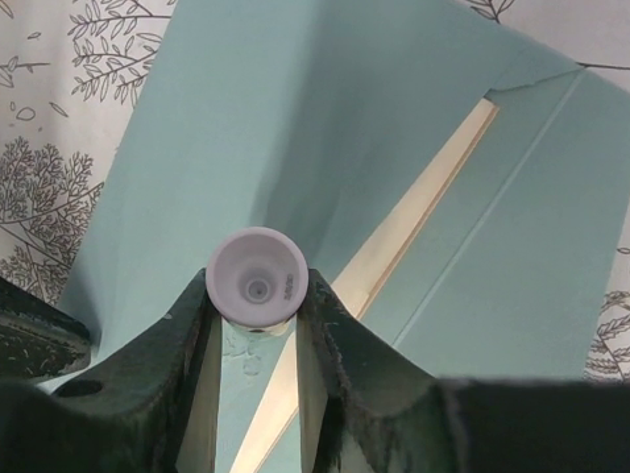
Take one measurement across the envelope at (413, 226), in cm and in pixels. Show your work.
Physical span ≈ 14.9 cm
Opposite edges: (133, 115), (600, 300)
Span in the image = √((600 − 133)² + (300 − 115)²) = 502 px
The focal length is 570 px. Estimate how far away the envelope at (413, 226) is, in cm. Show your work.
Depth = focal length × physical span ÷ span in the image = 570 × 14.9 ÷ 502 = 16.9 cm
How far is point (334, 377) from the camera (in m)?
0.081
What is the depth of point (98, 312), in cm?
21.1
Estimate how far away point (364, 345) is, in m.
0.093
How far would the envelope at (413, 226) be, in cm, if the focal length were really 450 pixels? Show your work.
Depth = focal length × physical span ÷ span in the image = 450 × 14.9 ÷ 502 = 13.4 cm
